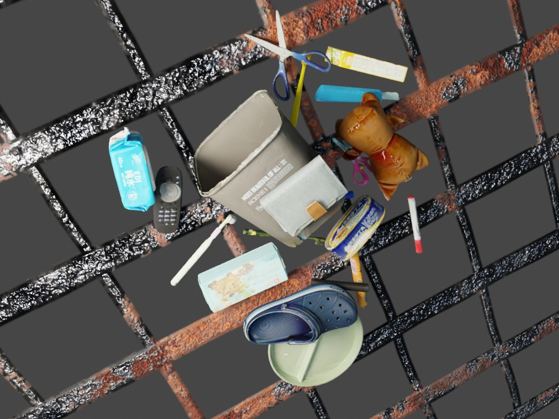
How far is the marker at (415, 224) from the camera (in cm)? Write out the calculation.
Opposite edges: (410, 194), (419, 253)
True span across the line of sight ~ 13.5 cm
Span in the image = sqrt((419 - 410)**2 + (253 - 194)**2) = 60 px
Focal length ~ 570 px
Distance from the camera = focal length * true span / span in the image = 570 * 13.5 / 60 = 128.2 cm
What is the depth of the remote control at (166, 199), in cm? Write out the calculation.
Opposite edges: (169, 165), (165, 233)
True span across the line of sight ~ 13.1 cm
Span in the image = sqrt((169 - 165)**2 + (233 - 165)**2) = 68 px
Distance from the camera = focal length * true span / span in the image = 570 * 13.1 / 68 = 109.8 cm
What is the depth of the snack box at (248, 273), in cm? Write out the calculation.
Opposite edges: (203, 295), (282, 259)
True span across the line of sight ~ 18.2 cm
Span in the image = sqrt((282 - 203)**2 + (295 - 259)**2) = 87 px
Distance from the camera = focal length * true span / span in the image = 570 * 18.2 / 87 = 119.2 cm
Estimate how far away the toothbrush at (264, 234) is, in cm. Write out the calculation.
Opposite edges: (242, 231), (324, 241)
True span across the line of sight ~ 17.6 cm
Span in the image = sqrt((324 - 242)**2 + (241 - 231)**2) = 83 px
Distance from the camera = focal length * true span / span in the image = 570 * 17.6 / 83 = 120.9 cm
